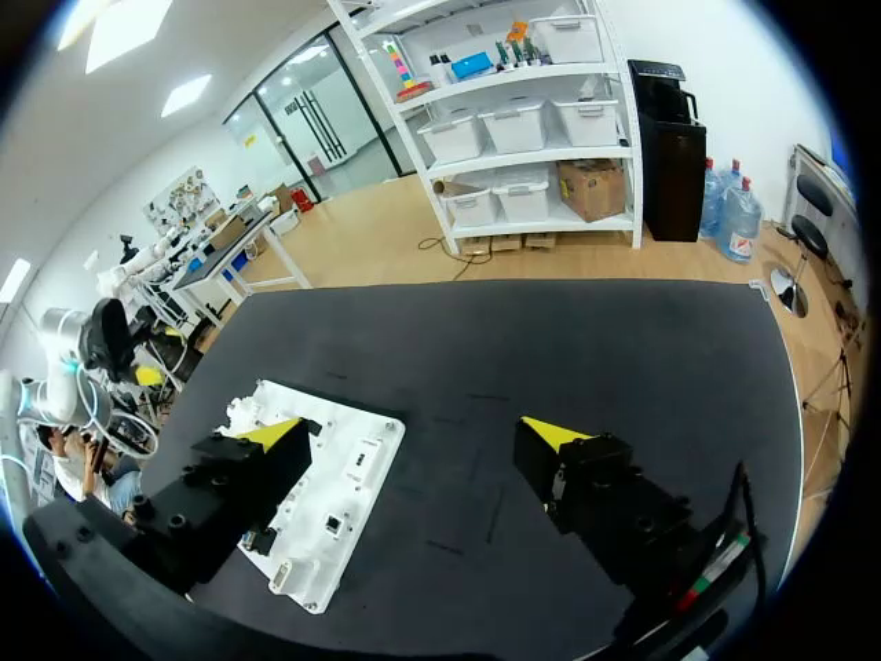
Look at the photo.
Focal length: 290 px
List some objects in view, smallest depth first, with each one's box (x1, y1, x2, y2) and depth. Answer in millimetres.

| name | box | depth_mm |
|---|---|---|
| white plastic panel | [219, 380, 405, 614] | 245 |
| white storage bin | [553, 99, 618, 146] | 850 |
| white storage bin | [479, 96, 546, 154] | 1011 |
| white metal shelf | [427, 132, 633, 179] | 1028 |
| cardboard box | [558, 160, 625, 222] | 1098 |
| white storage bin | [417, 109, 486, 162] | 1191 |
| white storage bin | [493, 165, 549, 223] | 1305 |
| white metal shelf | [453, 202, 633, 238] | 1331 |
| cardboard box | [524, 233, 556, 249] | 1451 |
| white storage bin | [442, 171, 500, 227] | 1480 |
| cardboard box | [209, 216, 246, 251] | 1537 |
| cardboard box | [491, 234, 522, 252] | 1557 |
| cardboard box | [458, 237, 491, 256] | 1676 |
| cardboard box | [270, 185, 293, 215] | 3198 |

